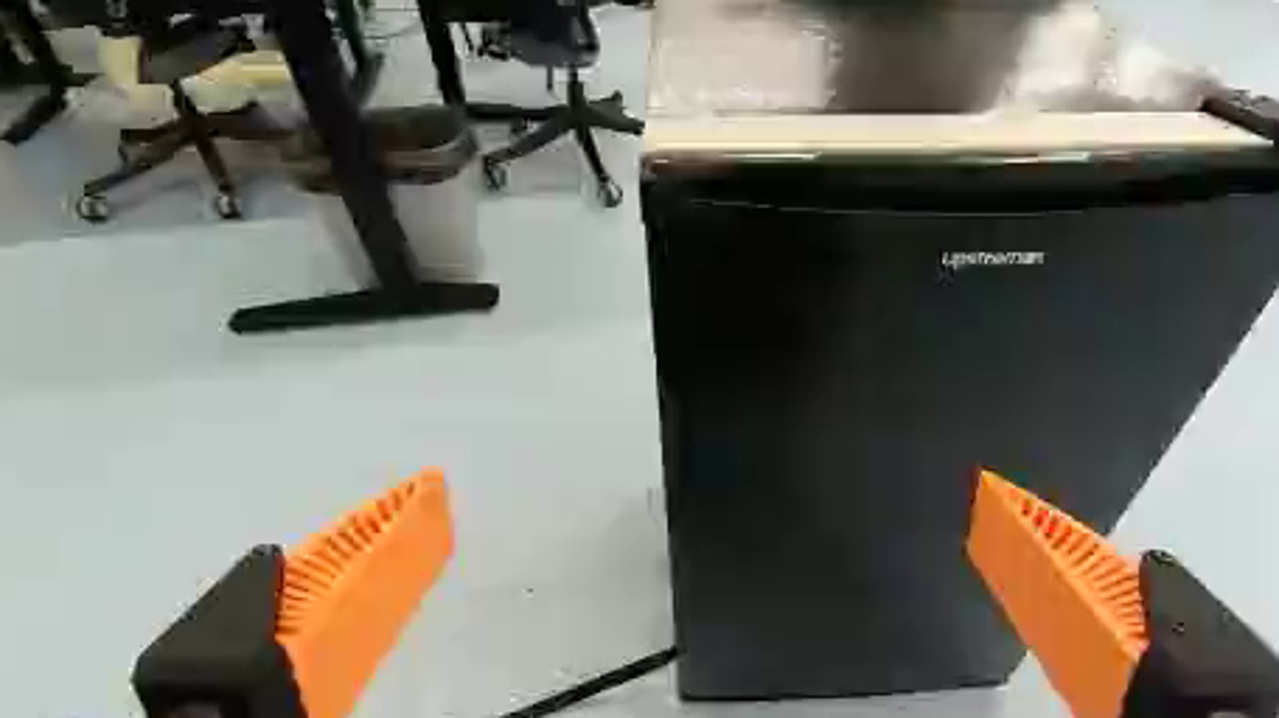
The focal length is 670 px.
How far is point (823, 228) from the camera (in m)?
0.43
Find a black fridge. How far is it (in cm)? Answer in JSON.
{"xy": [960, 231], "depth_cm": 43.8}
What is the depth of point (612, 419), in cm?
129.5
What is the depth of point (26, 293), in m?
1.58
